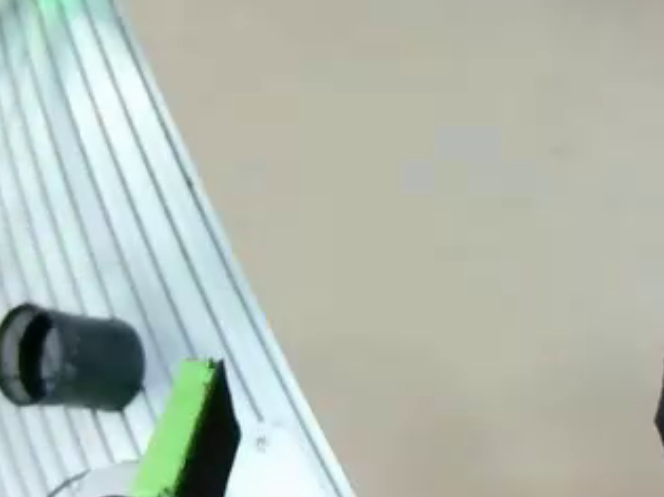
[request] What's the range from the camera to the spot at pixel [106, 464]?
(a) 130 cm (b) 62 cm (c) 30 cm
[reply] (b)
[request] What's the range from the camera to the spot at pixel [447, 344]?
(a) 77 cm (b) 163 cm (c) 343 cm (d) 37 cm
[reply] (d)
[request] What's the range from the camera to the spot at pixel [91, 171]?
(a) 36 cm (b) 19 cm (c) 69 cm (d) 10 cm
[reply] (c)
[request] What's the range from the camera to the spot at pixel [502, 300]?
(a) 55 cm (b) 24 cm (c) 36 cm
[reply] (c)
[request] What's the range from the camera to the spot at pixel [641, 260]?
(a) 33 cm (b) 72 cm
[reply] (a)
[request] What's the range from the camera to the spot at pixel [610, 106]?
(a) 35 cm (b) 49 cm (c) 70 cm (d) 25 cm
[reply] (a)
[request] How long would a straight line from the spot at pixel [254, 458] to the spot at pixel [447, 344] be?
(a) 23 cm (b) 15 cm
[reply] (a)
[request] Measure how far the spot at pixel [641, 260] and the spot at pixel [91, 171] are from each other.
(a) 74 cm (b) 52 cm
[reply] (b)
